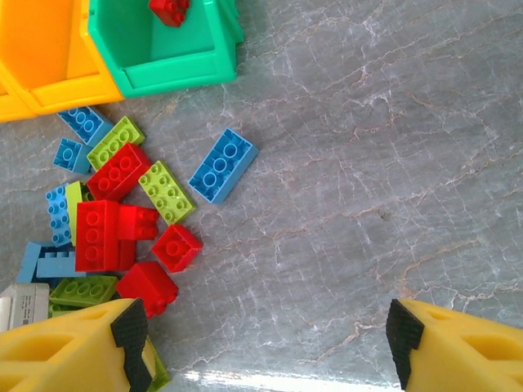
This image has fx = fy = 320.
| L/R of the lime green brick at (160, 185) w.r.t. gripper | Left |
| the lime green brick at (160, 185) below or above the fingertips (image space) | Above |
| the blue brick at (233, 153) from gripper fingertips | 21.8 centimeters |
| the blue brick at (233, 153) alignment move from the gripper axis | 3.0 centimeters to the left, then 2.4 centimeters down |
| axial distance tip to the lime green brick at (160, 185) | 22.1 centimeters |
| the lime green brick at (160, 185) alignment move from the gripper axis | 10.4 centimeters to the left, then 6.0 centimeters down |
